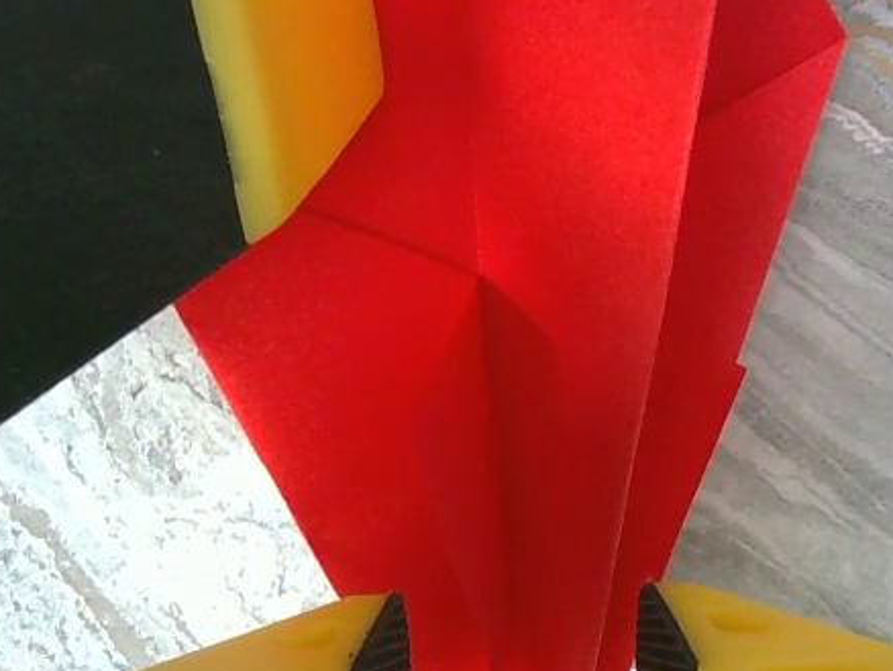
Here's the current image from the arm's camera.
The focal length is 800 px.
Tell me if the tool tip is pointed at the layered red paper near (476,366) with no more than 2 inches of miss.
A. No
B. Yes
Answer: B.
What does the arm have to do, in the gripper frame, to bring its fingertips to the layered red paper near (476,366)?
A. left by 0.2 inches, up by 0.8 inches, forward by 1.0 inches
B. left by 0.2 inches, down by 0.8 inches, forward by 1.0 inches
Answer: A.
